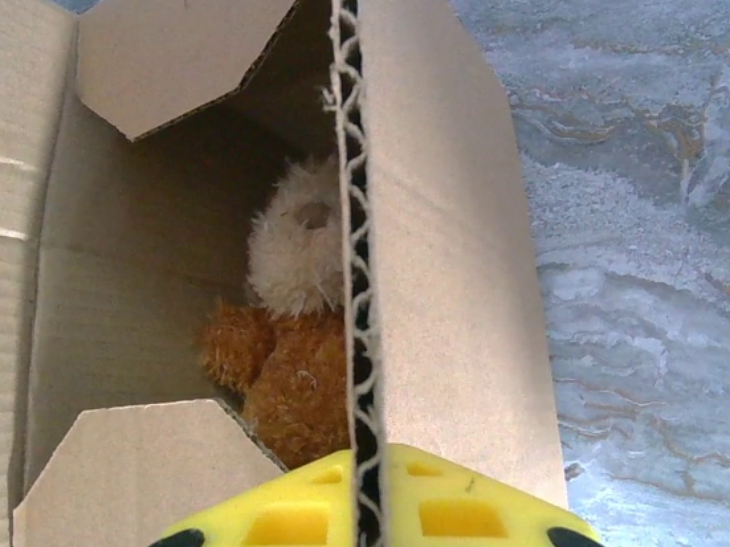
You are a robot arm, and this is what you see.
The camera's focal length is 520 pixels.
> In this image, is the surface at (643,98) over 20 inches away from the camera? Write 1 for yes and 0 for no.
0
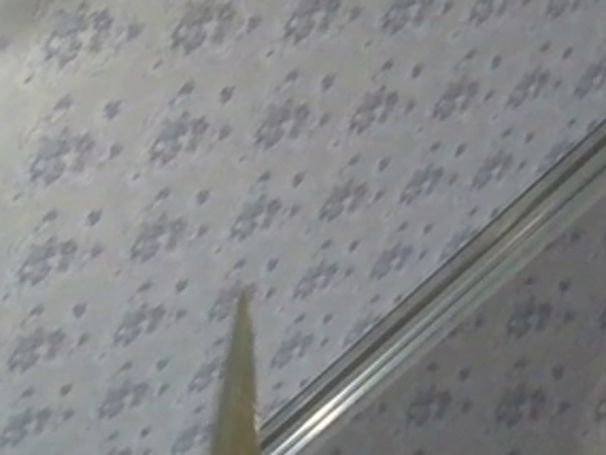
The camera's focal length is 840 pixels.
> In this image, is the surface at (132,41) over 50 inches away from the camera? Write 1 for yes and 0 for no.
0
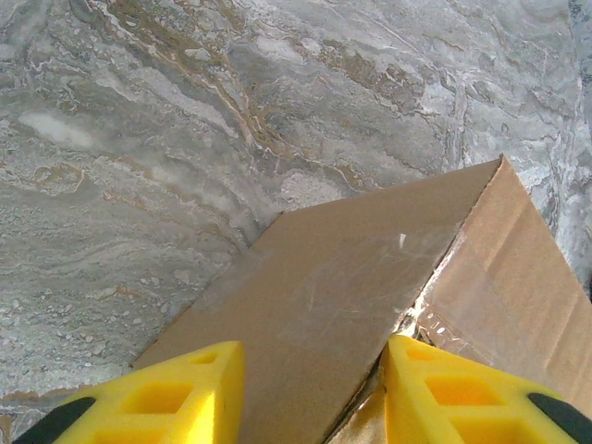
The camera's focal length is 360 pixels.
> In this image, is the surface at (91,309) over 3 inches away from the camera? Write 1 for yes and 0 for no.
1
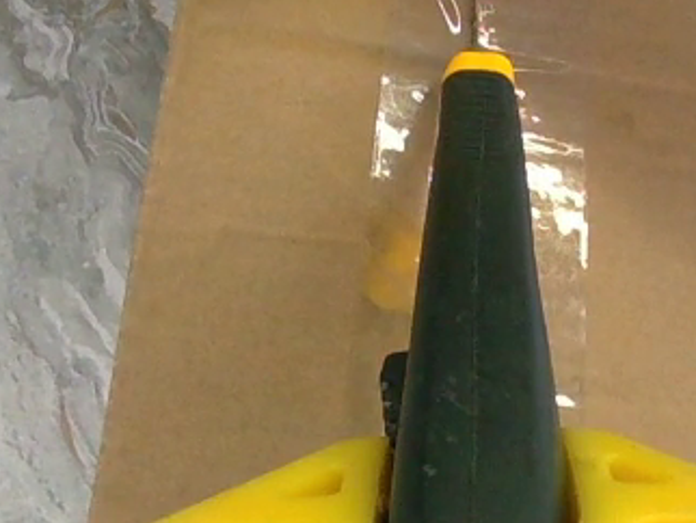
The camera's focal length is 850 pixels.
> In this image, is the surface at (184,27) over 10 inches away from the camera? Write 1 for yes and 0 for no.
0
